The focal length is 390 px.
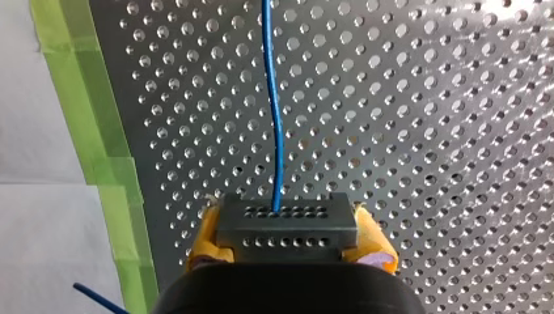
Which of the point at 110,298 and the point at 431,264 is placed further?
the point at 110,298

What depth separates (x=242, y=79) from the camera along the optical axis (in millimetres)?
317

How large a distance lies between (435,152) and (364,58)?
0.312ft

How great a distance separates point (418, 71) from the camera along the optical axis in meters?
0.301

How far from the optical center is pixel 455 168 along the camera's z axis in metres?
0.319

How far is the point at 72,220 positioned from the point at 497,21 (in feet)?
1.314

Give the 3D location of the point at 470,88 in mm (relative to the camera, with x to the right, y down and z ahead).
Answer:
(146, -52, 299)

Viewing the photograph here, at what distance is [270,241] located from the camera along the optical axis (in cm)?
11.7

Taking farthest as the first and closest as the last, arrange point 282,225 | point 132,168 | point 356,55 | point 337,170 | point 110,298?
point 110,298
point 132,168
point 337,170
point 356,55
point 282,225

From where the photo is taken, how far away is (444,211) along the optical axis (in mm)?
336

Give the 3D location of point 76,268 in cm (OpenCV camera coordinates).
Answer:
(-20.7, 11.6, 40.8)

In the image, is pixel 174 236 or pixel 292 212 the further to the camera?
pixel 174 236

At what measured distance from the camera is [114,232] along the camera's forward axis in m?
0.380

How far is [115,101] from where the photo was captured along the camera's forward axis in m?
0.335

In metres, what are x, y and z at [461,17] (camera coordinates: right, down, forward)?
(0.131, -0.099, 0.283)

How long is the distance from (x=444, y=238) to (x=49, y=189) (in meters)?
0.364

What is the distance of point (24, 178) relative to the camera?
374 millimetres

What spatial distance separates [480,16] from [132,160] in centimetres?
29.8

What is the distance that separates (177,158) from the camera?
346 millimetres

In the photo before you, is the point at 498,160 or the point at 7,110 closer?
the point at 498,160

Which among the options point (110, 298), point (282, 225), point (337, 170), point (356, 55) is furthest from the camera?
point (110, 298)

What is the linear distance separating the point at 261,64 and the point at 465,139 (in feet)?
0.559
